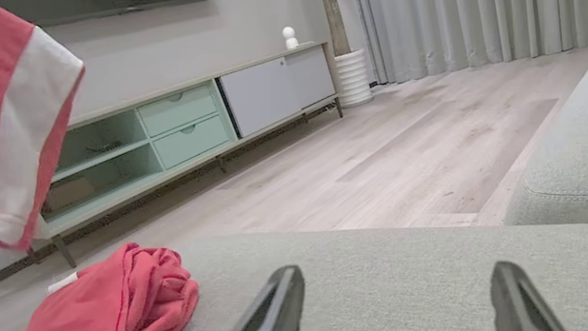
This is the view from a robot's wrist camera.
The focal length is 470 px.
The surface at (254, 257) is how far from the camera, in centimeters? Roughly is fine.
50
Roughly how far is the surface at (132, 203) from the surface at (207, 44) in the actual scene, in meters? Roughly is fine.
1.00
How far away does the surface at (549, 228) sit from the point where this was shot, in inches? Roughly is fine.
14
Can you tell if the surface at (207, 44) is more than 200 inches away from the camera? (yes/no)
No.
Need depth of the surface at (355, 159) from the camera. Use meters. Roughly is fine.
2.16
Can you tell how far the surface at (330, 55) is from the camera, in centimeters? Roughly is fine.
316
